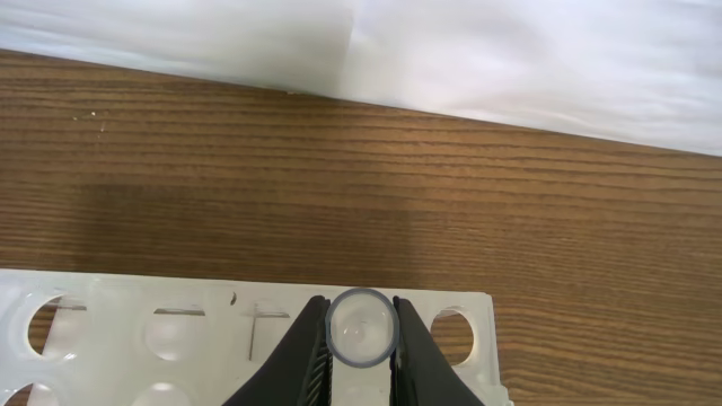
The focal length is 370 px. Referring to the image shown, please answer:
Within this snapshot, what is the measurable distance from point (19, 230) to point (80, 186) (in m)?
0.04

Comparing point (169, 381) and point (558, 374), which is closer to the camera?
point (169, 381)

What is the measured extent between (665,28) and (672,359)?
0.20m

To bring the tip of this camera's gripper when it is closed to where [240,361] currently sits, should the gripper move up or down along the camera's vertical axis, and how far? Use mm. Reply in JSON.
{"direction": "down", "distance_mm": 18}

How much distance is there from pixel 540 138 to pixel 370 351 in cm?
25.6

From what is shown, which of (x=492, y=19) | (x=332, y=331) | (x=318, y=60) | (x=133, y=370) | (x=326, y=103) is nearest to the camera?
(x=332, y=331)

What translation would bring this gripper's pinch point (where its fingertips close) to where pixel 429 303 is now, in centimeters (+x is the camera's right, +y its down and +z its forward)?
(2.4, 0.3, 2.8)

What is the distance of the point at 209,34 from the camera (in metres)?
0.21

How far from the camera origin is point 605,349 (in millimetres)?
230

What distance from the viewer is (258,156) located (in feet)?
0.76

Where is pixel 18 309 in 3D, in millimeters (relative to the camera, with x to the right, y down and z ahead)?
(-101, 31, 109)

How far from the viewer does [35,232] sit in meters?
0.20

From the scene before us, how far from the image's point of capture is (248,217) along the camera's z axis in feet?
0.71

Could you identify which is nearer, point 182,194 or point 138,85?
point 182,194

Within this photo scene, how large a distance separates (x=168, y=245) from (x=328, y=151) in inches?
4.34

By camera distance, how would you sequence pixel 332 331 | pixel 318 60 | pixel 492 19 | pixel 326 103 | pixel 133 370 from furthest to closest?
pixel 326 103 → pixel 318 60 → pixel 492 19 → pixel 133 370 → pixel 332 331

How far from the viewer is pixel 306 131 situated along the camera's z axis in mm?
244

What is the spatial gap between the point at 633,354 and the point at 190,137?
310 millimetres

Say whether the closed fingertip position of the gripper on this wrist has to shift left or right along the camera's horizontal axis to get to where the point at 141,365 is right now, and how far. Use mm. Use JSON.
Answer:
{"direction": "left", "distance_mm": 66}

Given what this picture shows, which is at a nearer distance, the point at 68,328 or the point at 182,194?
the point at 68,328

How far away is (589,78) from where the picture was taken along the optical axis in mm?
238

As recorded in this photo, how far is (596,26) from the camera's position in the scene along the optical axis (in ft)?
0.67

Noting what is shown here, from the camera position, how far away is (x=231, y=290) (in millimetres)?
120

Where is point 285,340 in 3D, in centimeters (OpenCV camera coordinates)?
(-1.6, 2.9, 7.9)

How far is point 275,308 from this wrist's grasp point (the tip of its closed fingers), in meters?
0.03

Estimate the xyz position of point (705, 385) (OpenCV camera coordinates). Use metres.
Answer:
(0.218, 0.113, 0.233)

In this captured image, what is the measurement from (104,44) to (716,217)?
0.45 meters
